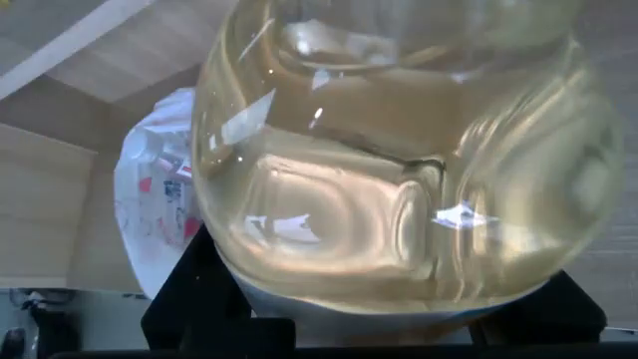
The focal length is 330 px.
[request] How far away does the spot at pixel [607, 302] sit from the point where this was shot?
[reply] roughly 28.0 centimetres
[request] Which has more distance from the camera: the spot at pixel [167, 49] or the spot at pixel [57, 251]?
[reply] the spot at pixel [57, 251]
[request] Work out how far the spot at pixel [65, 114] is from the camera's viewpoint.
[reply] roughly 77.5 centimetres
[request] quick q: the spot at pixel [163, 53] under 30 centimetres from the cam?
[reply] no
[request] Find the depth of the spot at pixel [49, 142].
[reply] roughly 75.5 centimetres
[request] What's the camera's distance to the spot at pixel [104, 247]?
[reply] roughly 69.5 centimetres
